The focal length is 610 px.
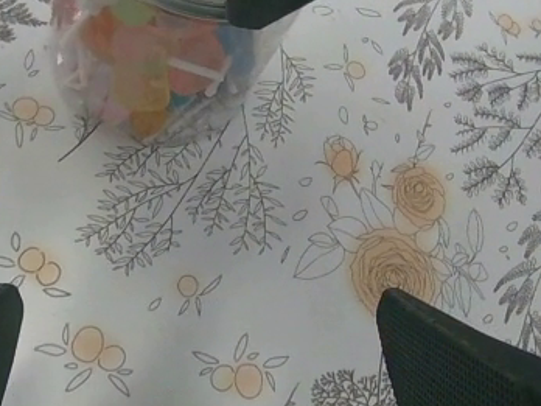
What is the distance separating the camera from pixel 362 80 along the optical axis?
0.954ft

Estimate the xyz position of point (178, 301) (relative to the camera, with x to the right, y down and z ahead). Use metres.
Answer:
(-0.035, 0.037, 0.226)

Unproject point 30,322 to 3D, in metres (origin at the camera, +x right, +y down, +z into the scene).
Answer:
(-0.084, 0.042, 0.205)

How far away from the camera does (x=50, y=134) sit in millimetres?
230

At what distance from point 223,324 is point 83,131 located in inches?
3.66

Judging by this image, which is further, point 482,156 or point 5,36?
point 482,156

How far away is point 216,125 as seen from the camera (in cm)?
25.2

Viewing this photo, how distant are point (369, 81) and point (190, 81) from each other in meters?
0.11

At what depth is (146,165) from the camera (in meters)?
0.24

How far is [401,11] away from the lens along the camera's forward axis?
314mm

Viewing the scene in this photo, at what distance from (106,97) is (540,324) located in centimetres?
20.9

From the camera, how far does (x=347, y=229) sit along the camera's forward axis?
262 mm

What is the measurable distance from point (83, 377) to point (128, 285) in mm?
37

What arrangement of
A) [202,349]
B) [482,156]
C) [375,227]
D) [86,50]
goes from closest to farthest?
[86,50]
[202,349]
[375,227]
[482,156]

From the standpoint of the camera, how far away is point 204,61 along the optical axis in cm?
19.5

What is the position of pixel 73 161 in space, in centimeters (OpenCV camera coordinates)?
(-7.6, -1.6, 23.0)

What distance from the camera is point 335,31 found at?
0.967 ft

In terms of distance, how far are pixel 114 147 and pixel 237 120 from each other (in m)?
0.05

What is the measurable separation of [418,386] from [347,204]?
0.14 meters

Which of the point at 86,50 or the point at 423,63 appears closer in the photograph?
the point at 86,50

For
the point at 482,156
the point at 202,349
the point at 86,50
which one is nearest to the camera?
the point at 86,50

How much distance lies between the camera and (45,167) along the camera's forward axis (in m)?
0.23

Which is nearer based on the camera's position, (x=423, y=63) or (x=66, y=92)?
(x=66, y=92)
